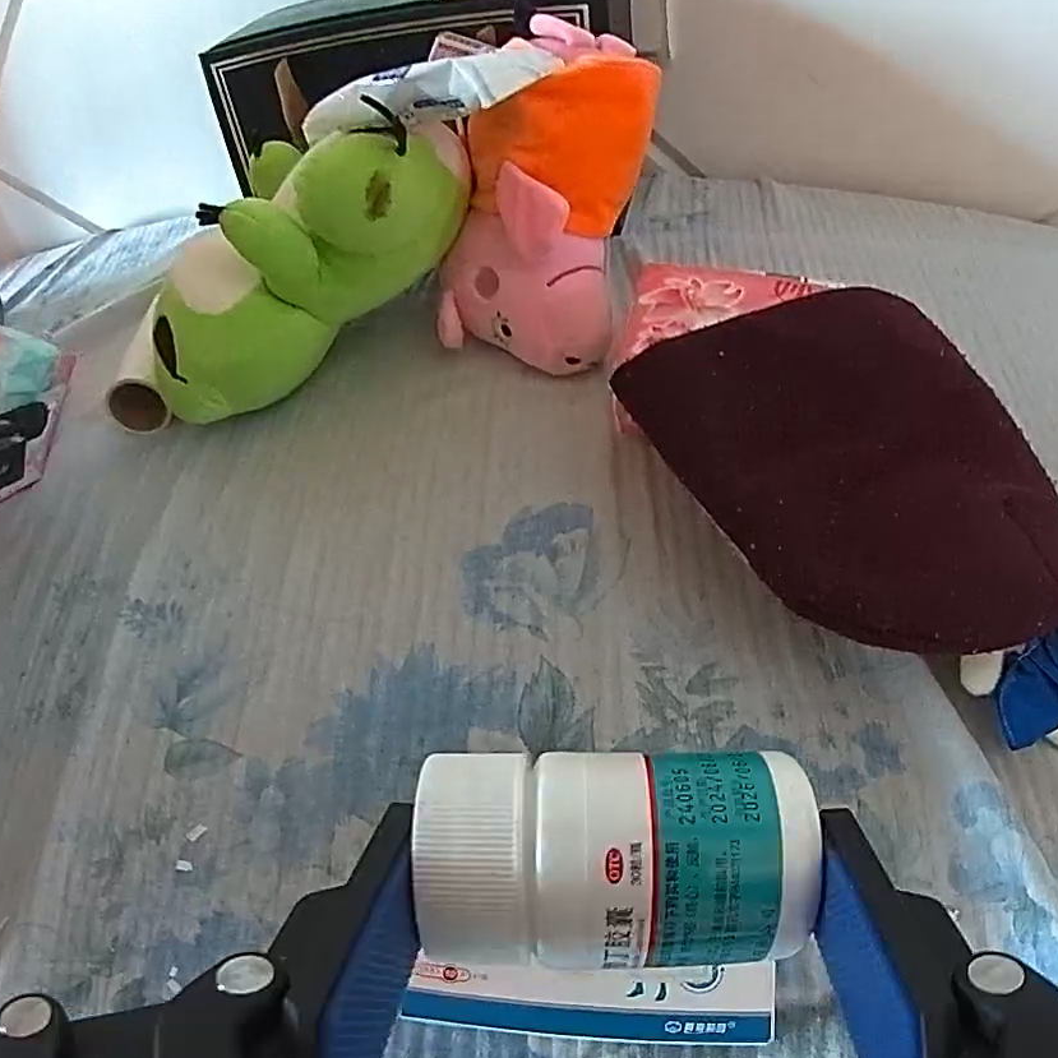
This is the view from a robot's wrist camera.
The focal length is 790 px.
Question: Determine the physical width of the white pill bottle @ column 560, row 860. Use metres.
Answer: About 0.032 metres

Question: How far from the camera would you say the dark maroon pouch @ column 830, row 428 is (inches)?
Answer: About 11.7 inches

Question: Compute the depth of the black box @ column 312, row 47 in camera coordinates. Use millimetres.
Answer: About 377 millimetres

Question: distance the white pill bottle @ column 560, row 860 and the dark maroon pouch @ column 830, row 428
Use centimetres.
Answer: About 24.2 centimetres

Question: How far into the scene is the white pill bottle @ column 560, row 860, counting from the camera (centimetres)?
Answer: About 10.4 centimetres

